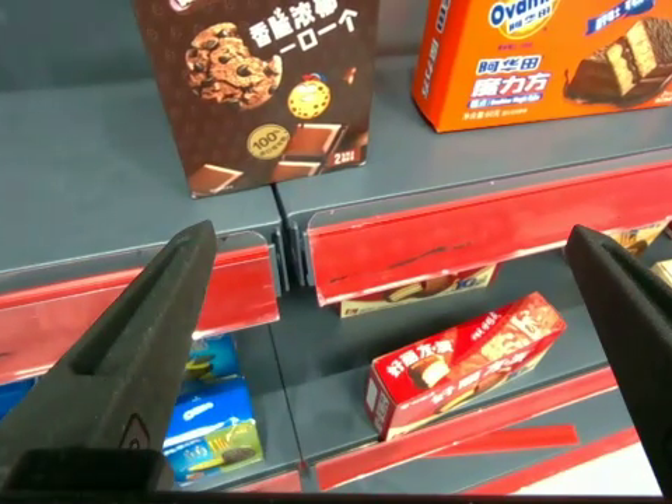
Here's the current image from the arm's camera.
Check whether the surface at (420, 227) lies at a greater depth than the surface at (289, 423). No.
Find the distance between the surface at (420, 410) and the camera. (Unit: centimetres) Number only. 39.9
How much distance separates the camera from the surface at (511, 205) in centimetres? Number only. 22.0
The surface at (420, 227) is how far from the surface at (205, 116) in centimetres? Number only. 10.6
Straight-line distance, the surface at (360, 160) to the surface at (420, 410) in centimetres? Number only. 26.5
please estimate depth for the surface at (205, 116)
(Unit: centimetres) Number only. 18.3
Quick one: depth of the surface at (465, 62) in centimetres? Number only. 20.9
Does the surface at (360, 160) sit beyond the 9 cm mark from the camera? Yes.
